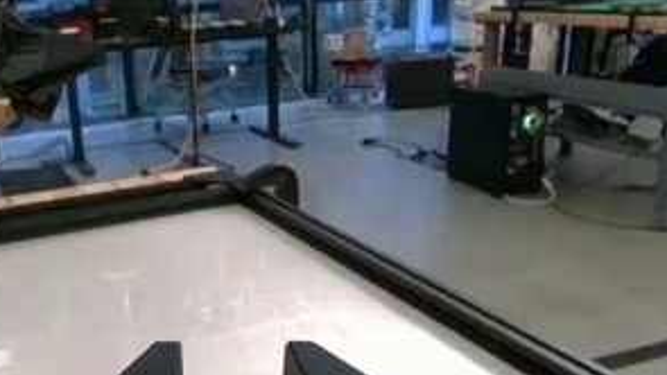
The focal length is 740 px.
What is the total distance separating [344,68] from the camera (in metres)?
5.26

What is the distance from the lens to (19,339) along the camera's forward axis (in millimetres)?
497

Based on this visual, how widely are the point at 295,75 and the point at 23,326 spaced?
4625mm

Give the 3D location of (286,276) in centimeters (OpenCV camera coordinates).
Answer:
(-4.2, 7.5, 62.4)

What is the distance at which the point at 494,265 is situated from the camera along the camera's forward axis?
9.708ft

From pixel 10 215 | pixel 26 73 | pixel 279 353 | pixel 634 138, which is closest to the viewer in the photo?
pixel 279 353

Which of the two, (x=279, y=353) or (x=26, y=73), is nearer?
(x=279, y=353)

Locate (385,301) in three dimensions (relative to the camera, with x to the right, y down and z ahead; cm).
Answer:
(3.7, 8.9, 58.3)

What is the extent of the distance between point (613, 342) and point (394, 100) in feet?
11.06

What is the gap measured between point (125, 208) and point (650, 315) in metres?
2.19

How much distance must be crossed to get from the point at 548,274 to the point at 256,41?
2.75 meters

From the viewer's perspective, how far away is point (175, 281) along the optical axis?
0.61m

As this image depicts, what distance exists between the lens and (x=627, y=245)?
3164 mm

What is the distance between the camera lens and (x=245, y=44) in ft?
16.17

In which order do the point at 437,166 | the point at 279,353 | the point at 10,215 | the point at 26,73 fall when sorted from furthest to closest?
the point at 437,166 → the point at 10,215 → the point at 26,73 → the point at 279,353

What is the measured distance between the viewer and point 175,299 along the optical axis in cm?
57.6

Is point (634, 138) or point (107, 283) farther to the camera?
point (634, 138)

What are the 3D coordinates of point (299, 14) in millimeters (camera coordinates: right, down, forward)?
(-239, -1076, 4781)

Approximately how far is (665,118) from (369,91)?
2.39 metres

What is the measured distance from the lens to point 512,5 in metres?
3.91

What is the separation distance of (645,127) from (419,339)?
374.9 cm

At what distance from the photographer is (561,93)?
371.5 cm

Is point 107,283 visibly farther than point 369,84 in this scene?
No
